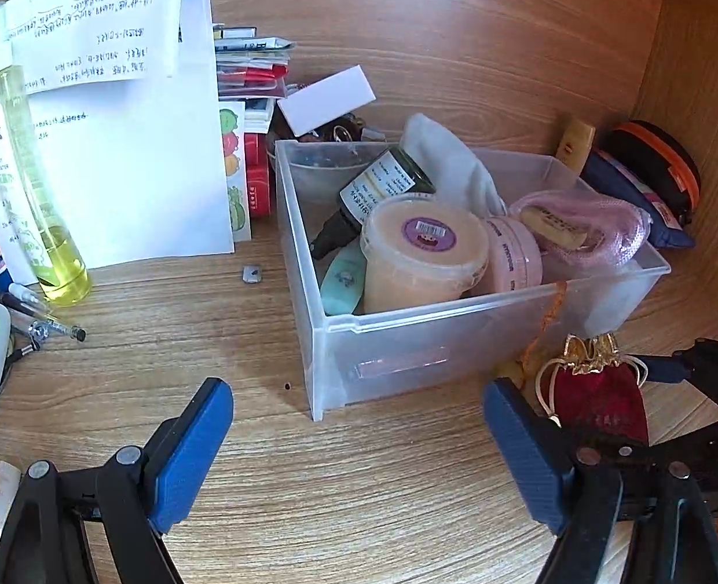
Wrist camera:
For this image, determine the depth of the dark green bottle located at (382,185). 20.2 cm.
Distance of the peach tub located at (420,254) relative to the wooden desk located at (359,492)? 11.7 cm.
Estimate the distance from the camera to the peach tub located at (420,254). 16.8 cm.
Judge whether the pink jar located at (515,254) lies more than 10 cm away from the camera. Yep.
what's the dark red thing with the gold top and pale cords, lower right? small drawstring pouch
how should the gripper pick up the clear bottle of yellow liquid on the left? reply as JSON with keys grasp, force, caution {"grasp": "close the jaws around the body from the sides", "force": "gentle but firm", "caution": "keep it upright and avoid snagging the paper behind it"}
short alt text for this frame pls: Gripper facing a bin of toiletries on a desk
